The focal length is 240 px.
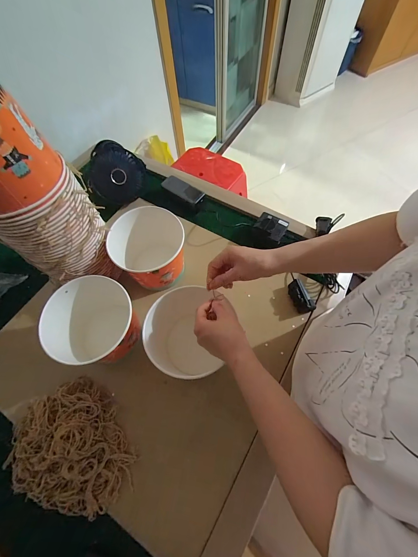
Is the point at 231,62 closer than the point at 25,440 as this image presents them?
No

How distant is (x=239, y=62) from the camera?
1764 millimetres

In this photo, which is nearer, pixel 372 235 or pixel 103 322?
pixel 372 235

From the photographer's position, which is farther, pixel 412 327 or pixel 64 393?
pixel 64 393

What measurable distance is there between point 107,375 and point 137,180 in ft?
1.735

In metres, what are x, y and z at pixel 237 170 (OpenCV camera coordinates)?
(0.120, -0.450, 1.016)

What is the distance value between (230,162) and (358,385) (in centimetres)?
98.4

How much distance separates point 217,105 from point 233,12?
0.521 metres

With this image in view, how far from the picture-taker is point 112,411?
47.6 centimetres

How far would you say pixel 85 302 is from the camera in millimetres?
546

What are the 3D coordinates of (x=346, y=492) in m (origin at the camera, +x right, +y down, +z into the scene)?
(0.134, 0.207, 0.237)

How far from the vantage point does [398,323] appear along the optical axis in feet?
0.753

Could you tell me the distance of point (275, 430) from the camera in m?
0.305

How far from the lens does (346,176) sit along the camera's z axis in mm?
2032

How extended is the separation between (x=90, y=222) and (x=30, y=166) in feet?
0.455

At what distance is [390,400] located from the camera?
0.631 ft

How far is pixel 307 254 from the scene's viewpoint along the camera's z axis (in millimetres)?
369

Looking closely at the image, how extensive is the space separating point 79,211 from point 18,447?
430mm

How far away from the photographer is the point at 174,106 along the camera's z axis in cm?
139.1

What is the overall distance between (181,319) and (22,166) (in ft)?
1.271

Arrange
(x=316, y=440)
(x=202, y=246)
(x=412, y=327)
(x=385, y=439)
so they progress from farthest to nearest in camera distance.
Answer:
(x=202, y=246)
(x=316, y=440)
(x=412, y=327)
(x=385, y=439)

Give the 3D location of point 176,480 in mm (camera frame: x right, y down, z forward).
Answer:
(-56, 354, 426)

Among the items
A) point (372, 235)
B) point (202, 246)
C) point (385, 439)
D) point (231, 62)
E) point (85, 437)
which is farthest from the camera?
point (231, 62)
